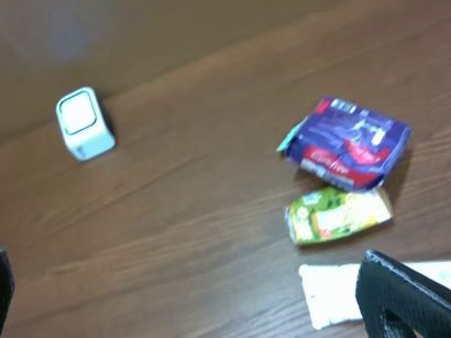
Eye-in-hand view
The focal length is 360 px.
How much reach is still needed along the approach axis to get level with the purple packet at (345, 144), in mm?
About 357 mm
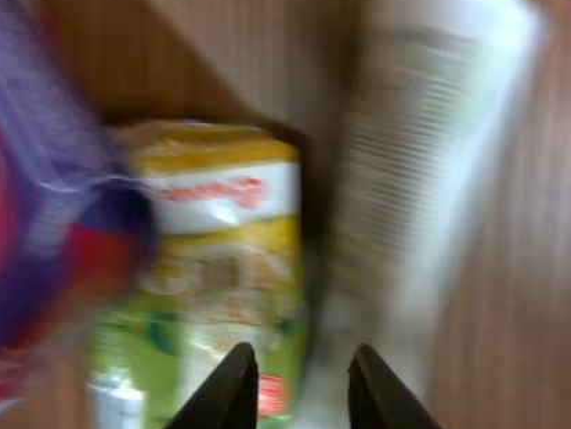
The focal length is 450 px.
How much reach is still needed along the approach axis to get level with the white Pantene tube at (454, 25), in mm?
About 107 mm
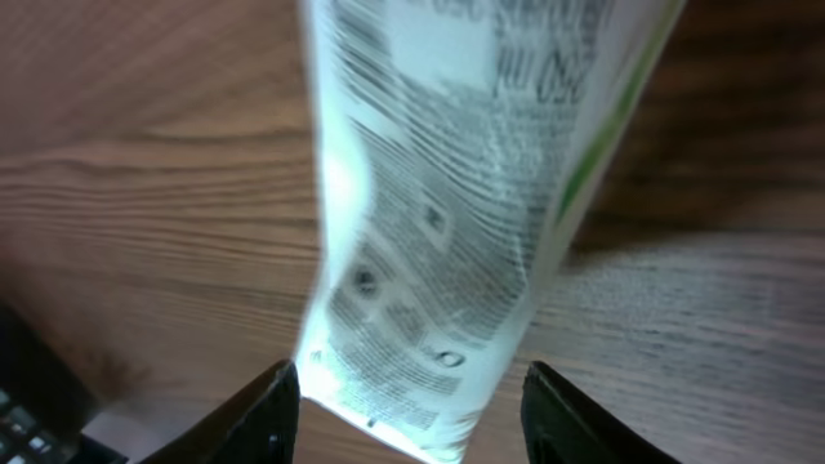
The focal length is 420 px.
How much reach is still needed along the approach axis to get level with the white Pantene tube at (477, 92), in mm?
About 20 mm
